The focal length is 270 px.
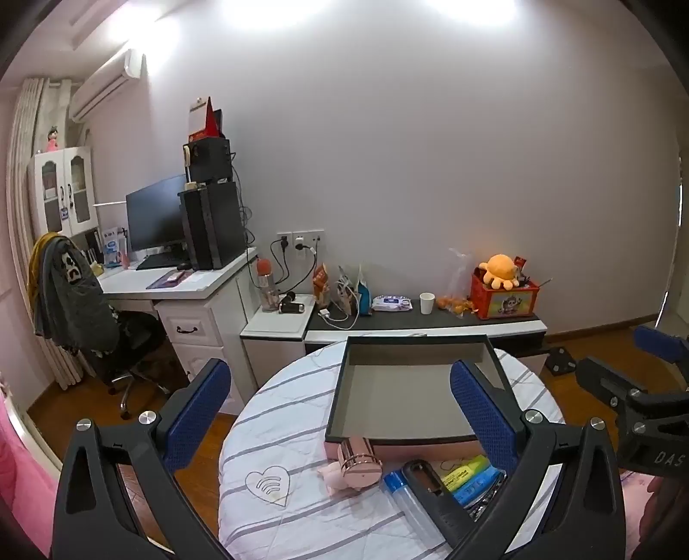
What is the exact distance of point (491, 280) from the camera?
1.10 meters

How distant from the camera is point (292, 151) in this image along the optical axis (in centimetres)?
114.6

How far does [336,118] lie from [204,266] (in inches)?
35.44

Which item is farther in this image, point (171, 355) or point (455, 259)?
point (171, 355)

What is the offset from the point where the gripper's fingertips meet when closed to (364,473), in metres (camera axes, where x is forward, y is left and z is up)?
(0.106, -0.028, -0.174)

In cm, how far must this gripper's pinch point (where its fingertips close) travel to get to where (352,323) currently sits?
109.2

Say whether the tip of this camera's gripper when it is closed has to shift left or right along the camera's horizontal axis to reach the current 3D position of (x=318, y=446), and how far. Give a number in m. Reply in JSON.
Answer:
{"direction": "left", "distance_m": 0.029}

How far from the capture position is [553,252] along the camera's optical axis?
1.16 m

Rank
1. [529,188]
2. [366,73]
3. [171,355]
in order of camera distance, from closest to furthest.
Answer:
[366,73] → [529,188] → [171,355]

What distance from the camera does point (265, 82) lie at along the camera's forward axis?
1.01 meters

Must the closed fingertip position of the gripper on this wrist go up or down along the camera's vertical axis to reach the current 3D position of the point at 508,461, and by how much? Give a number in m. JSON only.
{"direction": "down", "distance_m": 0.020}

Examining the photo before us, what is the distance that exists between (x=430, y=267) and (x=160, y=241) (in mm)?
1461

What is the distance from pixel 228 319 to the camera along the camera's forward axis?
3.426 ft

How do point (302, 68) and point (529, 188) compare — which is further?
point (529, 188)

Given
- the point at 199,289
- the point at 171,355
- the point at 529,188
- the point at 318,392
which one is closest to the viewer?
the point at 318,392

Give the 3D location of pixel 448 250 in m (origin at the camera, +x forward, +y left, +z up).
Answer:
(1.185, -0.527, 0.154)

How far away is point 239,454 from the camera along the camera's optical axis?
0.32 metres

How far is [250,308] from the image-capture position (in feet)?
4.12

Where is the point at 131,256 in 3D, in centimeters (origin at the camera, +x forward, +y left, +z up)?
(140.8, 141.5, 18.6)

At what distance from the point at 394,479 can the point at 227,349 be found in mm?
915

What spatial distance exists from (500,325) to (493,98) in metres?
1.12

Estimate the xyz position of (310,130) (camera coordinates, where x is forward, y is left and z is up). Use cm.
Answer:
(109.9, 13.3, 72.0)

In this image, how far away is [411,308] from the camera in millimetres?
1278

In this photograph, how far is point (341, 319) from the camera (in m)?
1.24

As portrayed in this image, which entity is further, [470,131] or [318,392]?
[470,131]

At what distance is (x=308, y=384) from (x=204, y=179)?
0.96 meters

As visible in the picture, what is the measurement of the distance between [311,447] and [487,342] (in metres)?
0.36
